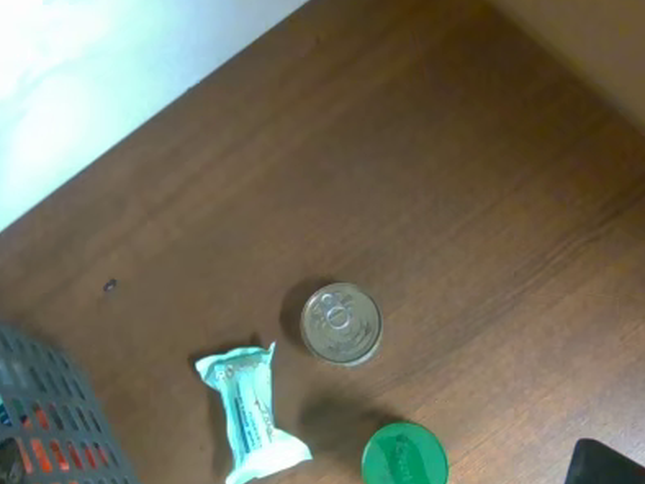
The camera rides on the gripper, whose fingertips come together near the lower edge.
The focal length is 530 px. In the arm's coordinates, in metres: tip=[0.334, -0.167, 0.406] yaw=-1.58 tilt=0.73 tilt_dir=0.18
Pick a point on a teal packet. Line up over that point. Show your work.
Teal packet: at (269, 450)
Spot straight below the gripper: (372, 436)
Gap right in the picture ≈ -0.090 m
Gap up in the picture ≈ -0.014 m
Picture right, in the arm's axes = (cos(yaw), sin(yaw)) = (cos(-1.58), sin(-1.58)) = (-0.009, -1.000)
Picture up, in the arm's axes = (-sin(yaw), cos(yaw)) = (1.000, -0.009)
Move = gap right * picture right + gap up * picture up = -0.090 * (-0.009, -1.000) + (-0.014) * (1.000, -0.009) = (-0.013, 0.090) m
Target = tip + move = (0.334, -0.167) + (-0.013, 0.090) = (0.321, -0.077) m
Length of the move = sqrt((-0.013)^2 + 0.090^2) = 0.091 m
Lined up to begin with (within 0.02 m)? 0.091 >= 0.02, so no
